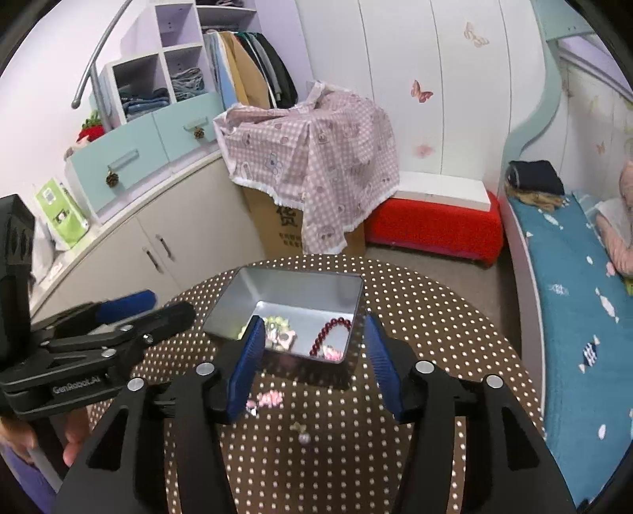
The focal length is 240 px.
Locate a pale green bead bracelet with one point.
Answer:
(275,320)

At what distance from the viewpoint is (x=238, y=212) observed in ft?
3.635

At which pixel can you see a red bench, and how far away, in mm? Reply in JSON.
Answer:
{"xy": [435, 225], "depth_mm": 1139}

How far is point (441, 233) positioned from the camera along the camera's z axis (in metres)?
1.147

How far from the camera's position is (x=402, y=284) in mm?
300

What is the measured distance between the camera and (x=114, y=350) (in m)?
0.073

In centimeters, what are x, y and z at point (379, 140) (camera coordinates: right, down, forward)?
(33.5, -60.7, 107.4)

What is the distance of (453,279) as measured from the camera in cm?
114.9

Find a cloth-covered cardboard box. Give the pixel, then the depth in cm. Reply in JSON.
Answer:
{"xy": [277, 225], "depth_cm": 112.9}

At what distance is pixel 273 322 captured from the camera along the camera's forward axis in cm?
28.3

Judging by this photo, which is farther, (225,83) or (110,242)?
(225,83)

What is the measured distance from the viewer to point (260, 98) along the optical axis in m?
1.012

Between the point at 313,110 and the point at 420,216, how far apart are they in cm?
78.0

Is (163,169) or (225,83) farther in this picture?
(225,83)

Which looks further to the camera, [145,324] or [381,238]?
[381,238]

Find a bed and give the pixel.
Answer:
(566, 277)

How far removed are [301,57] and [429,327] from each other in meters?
1.538

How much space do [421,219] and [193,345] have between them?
1.176 meters

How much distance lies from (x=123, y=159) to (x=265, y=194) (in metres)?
0.629

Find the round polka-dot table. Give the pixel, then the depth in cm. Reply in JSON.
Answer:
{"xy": [435, 316], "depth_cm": 25.3}

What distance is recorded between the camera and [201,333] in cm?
29.9

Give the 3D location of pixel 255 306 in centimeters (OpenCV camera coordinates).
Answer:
(-7.4, 5.7, 31.5)

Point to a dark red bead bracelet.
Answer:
(330, 330)
